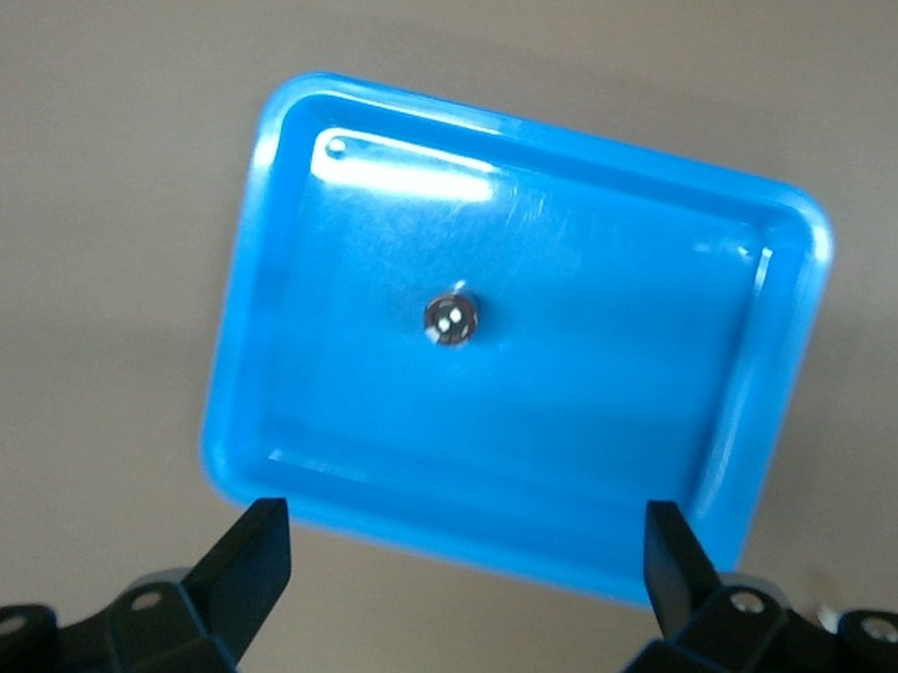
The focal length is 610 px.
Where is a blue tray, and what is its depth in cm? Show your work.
Position in the image: (641, 284)
Edges: (231, 276), (783, 412)
Size in pixels = sqrt((783 - 231)**2 + (412 - 276)**2) = 569 px
Real size ~ 33.1 cm
Distance = focal length * real size / size in pixels = 610 * 33.1 / 569 = 35.5 cm
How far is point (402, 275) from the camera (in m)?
0.376
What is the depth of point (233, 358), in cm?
35.8
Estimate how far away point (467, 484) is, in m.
0.393
